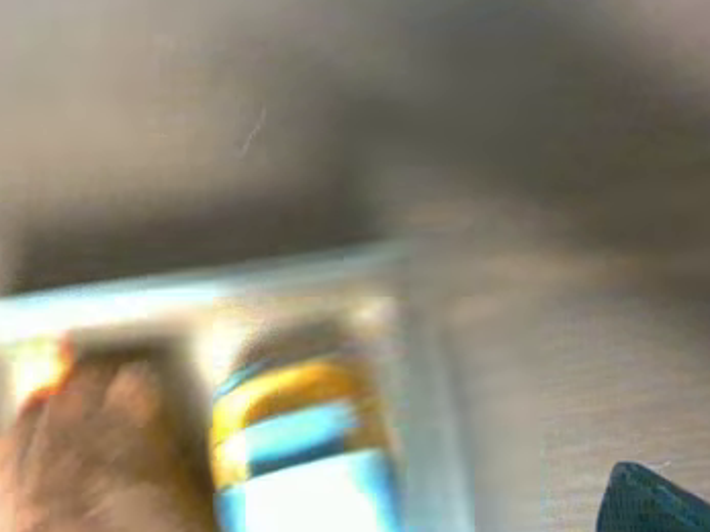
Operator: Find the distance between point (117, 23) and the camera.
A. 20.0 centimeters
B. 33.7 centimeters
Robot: B. 33.7 centimeters
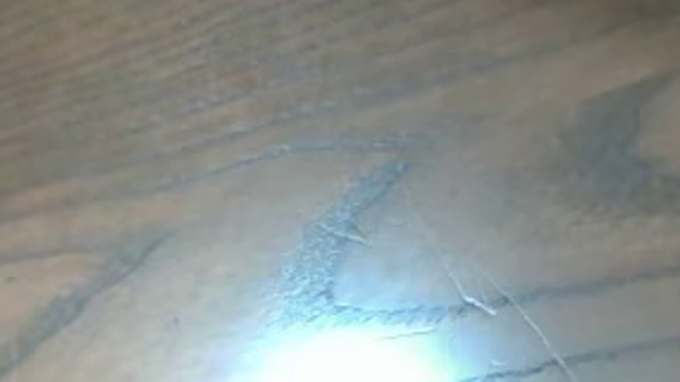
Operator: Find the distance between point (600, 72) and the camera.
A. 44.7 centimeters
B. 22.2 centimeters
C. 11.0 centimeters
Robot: B. 22.2 centimeters
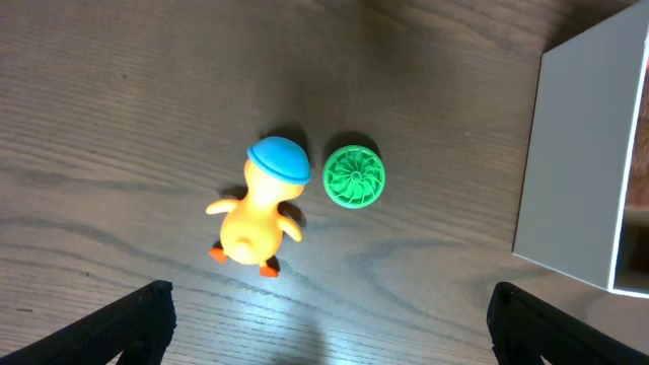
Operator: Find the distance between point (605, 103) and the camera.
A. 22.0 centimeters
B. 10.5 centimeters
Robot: A. 22.0 centimeters
